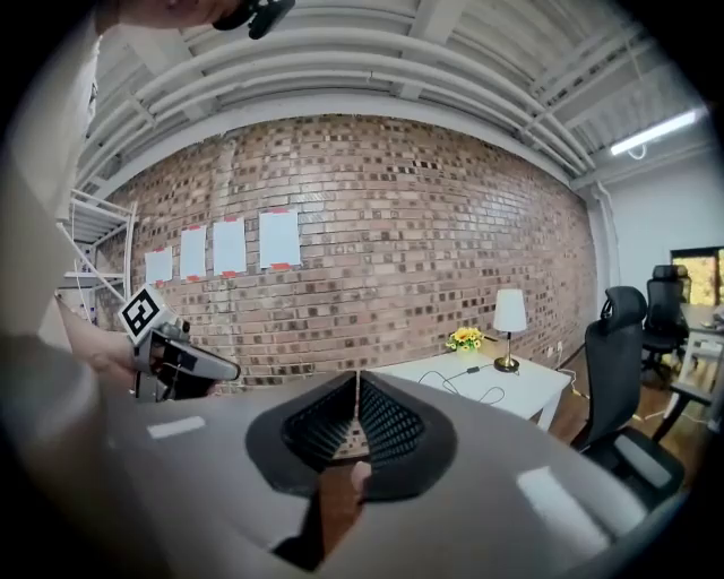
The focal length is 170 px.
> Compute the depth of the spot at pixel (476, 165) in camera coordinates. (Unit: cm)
about 100.2 cm
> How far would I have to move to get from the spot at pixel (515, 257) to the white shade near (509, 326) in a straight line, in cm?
about 79.7 cm
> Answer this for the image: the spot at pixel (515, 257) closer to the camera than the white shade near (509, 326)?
no
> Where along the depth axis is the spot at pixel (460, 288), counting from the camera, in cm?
about 96.4 cm
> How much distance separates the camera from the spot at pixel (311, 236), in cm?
about 84.0 cm
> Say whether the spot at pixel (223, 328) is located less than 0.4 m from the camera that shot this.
no
